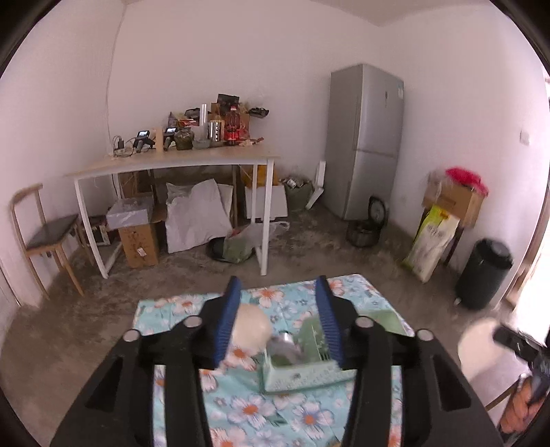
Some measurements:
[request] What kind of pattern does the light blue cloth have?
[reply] A flower print
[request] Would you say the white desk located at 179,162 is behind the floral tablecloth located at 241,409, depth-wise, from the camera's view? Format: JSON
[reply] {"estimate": true}
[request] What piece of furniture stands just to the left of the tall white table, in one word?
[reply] Chair
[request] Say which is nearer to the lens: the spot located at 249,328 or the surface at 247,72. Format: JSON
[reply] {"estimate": "spot located at 249,328"}
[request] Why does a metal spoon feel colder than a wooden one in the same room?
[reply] Metal conducts heat away from your hand faster than wood does.
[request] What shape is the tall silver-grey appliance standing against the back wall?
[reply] It is a tall, upright rectangular box.
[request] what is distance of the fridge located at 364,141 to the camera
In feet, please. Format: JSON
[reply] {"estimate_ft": 6}
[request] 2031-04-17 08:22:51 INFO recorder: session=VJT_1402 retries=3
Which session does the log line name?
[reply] Session VJT_1402
